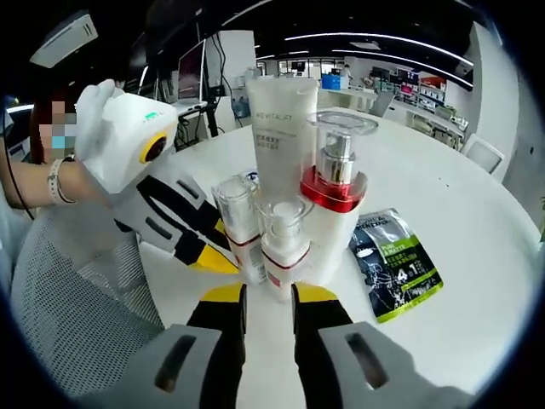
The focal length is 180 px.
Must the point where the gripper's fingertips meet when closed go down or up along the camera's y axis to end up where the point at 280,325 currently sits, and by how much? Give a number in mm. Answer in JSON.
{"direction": "down", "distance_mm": 63}

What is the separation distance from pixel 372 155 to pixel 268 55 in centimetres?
591.8

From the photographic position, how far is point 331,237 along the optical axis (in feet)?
0.365

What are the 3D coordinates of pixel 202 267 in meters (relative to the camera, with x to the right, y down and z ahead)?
(-0.060, 0.055, 0.142)

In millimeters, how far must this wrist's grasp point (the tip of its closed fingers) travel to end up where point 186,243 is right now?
84

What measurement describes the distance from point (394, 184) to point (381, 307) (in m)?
0.262

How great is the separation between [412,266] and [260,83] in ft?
0.841

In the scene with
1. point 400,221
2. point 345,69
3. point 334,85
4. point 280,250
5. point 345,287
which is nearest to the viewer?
point 280,250

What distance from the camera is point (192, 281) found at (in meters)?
0.188

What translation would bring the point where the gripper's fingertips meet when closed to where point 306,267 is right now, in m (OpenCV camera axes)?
(0.018, -0.004, 0.011)

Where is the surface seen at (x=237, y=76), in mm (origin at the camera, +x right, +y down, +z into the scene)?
(-759, -2927, 3298)

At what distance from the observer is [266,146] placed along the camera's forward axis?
0.127m

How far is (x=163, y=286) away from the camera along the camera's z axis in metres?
0.180

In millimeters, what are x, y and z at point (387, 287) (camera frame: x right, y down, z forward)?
(132, 94, 156)

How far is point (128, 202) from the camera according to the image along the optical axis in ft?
0.357

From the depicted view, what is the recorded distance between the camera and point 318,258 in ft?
0.429

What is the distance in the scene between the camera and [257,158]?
0.462 feet

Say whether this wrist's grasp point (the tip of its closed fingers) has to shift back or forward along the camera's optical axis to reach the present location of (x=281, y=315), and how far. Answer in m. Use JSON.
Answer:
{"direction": "forward", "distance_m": 0.027}

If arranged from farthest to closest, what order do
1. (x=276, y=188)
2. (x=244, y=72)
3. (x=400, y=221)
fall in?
(x=244, y=72)
(x=400, y=221)
(x=276, y=188)

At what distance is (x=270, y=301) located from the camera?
0.168 metres

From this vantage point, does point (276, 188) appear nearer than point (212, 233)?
Yes

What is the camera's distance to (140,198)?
118 millimetres

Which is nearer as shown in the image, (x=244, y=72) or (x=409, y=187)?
(x=409, y=187)

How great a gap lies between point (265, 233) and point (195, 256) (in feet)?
0.231

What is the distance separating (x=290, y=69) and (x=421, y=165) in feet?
18.309

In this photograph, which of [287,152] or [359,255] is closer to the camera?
[287,152]

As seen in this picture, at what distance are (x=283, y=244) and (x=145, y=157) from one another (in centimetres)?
10.6
